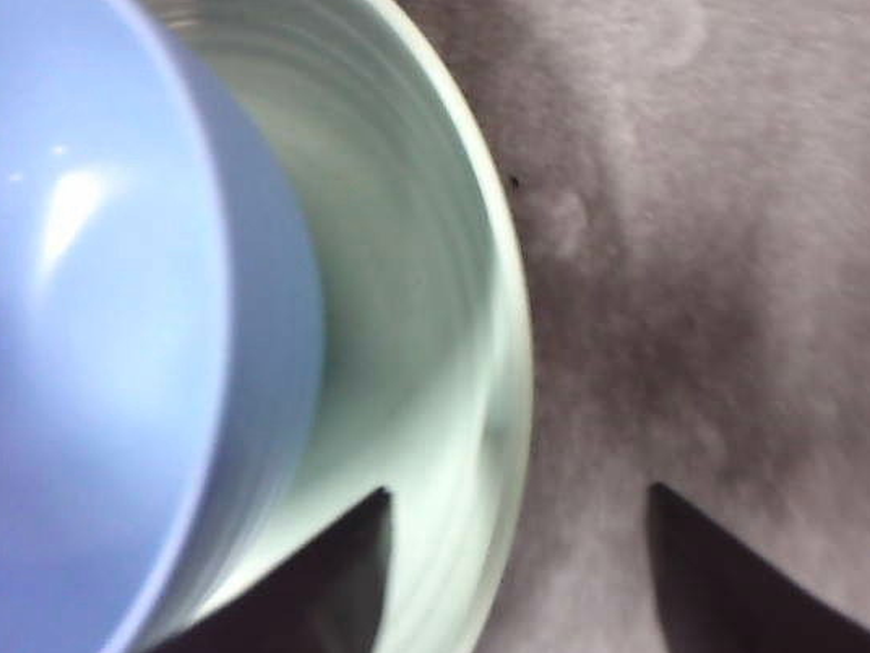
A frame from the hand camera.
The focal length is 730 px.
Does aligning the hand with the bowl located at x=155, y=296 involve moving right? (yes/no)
no

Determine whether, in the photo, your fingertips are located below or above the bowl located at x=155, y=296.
below

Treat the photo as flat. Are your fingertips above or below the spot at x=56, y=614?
above

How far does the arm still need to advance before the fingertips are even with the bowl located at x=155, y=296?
66 millimeters

